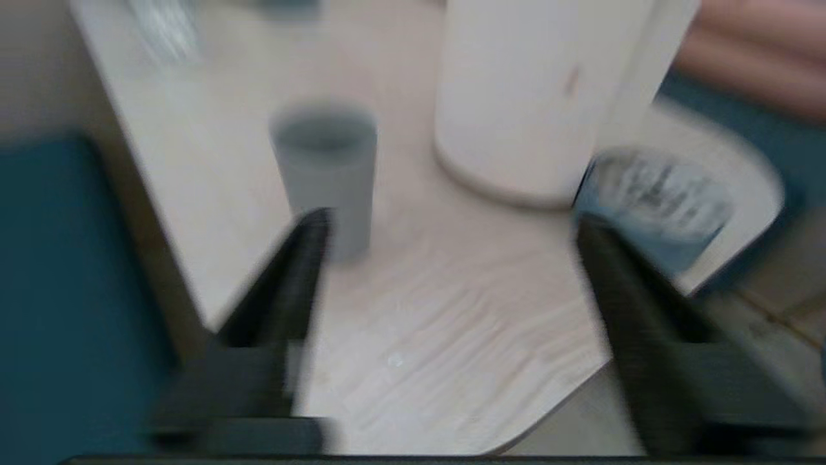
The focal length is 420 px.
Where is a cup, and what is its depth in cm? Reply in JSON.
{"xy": [326, 167], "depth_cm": 29.0}
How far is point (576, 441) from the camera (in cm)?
95.6
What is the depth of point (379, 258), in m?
0.364
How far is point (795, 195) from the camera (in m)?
1.080
